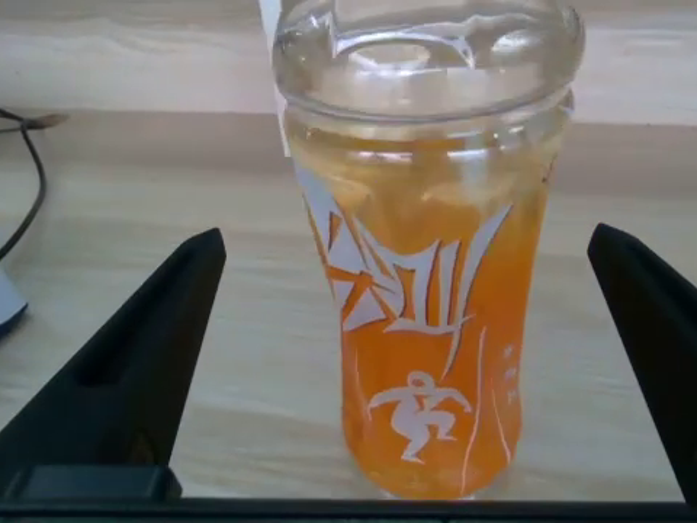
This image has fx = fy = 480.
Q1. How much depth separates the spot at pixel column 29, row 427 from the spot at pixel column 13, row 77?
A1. About 511 mm.

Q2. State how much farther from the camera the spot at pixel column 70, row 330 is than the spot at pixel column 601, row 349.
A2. About 54 mm.

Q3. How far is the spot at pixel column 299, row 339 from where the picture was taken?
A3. About 260 mm.

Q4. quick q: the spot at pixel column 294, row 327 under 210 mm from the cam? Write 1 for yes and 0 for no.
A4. 0

